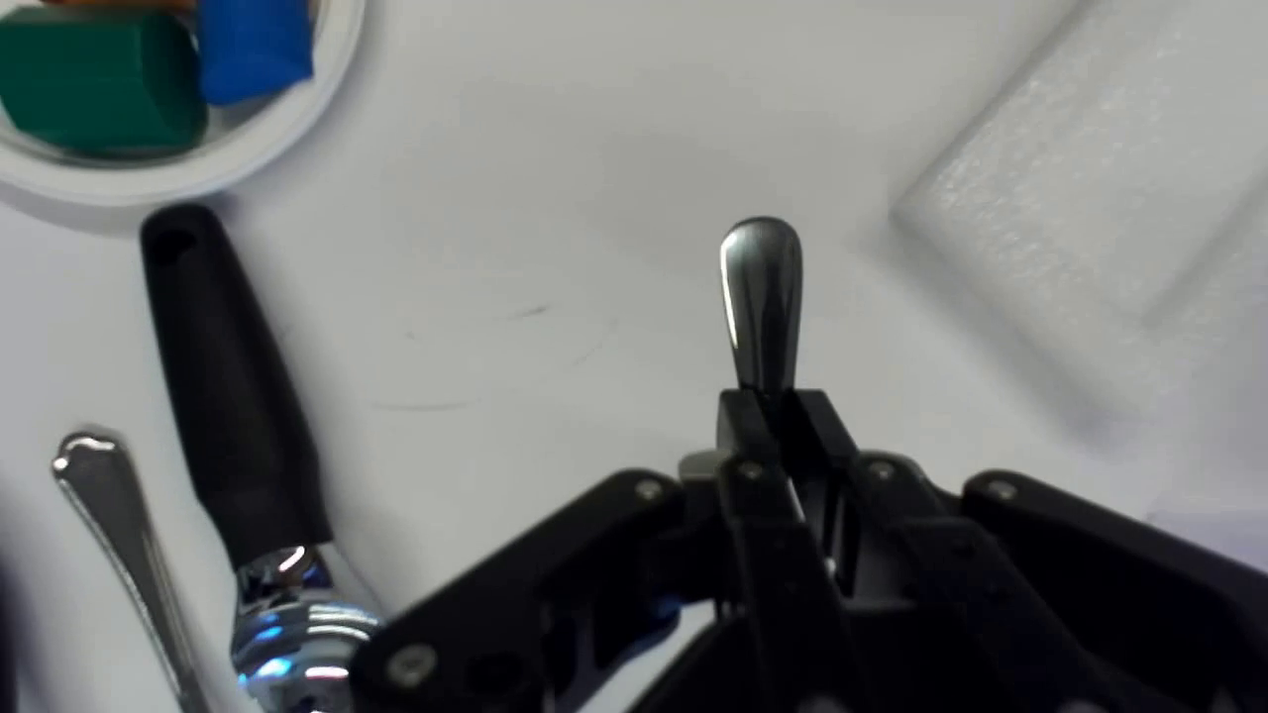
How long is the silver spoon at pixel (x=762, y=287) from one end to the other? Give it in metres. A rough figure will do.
Around 0.04 metres, longest side.
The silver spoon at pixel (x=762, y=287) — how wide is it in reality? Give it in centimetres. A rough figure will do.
Looks like 2 centimetres.
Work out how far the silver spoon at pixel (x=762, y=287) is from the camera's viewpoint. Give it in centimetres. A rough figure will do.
Estimated at 17 centimetres.
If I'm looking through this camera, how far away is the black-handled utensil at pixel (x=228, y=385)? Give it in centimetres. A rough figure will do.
About 23 centimetres from the camera.
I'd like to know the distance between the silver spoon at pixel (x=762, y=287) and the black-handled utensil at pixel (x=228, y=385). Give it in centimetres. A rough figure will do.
Somewhere around 17 centimetres.
